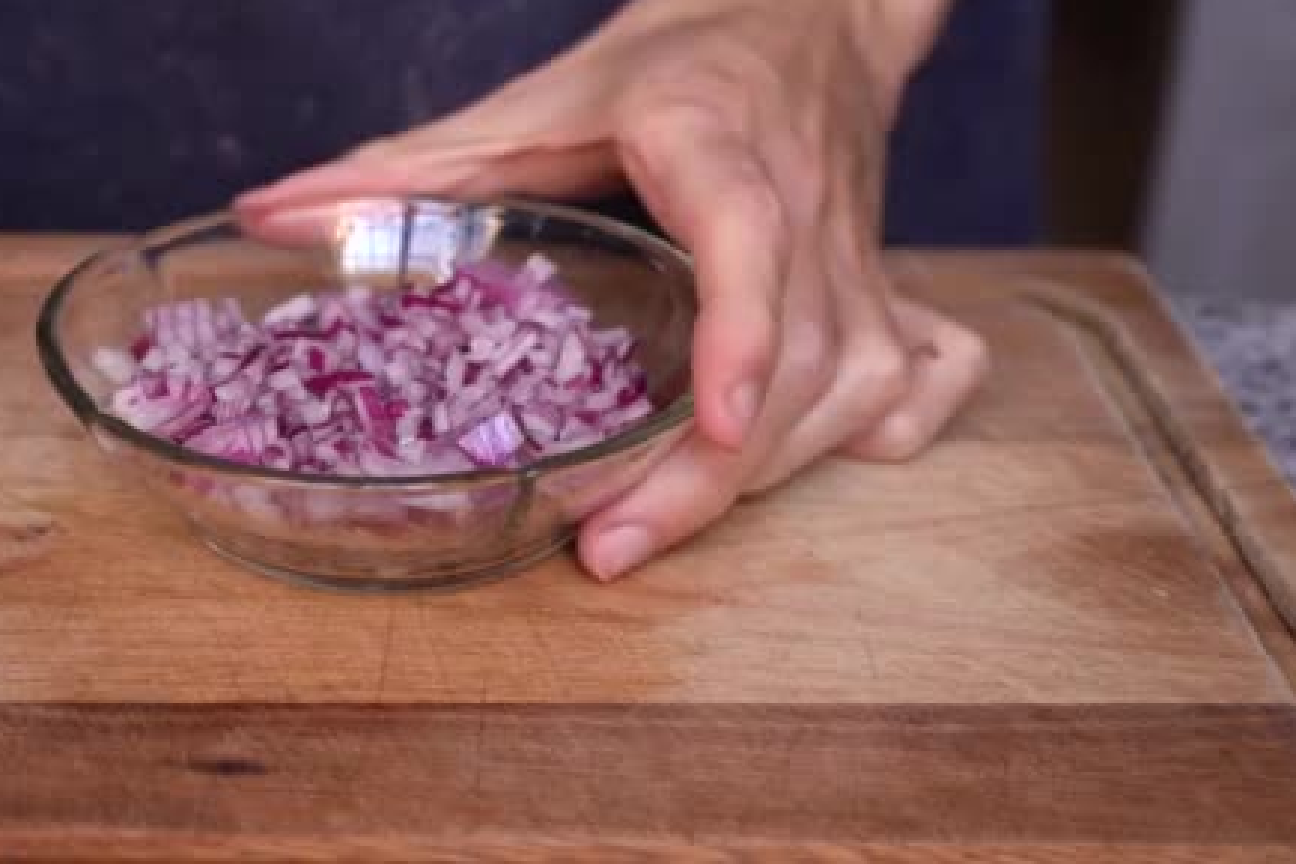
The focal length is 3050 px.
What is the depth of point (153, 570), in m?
0.663
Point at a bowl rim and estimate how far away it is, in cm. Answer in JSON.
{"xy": [299, 478], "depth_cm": 61.3}
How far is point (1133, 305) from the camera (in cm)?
78.2
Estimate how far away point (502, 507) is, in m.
0.632
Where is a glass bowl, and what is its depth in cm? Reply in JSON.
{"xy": [376, 504], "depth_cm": 62.5}
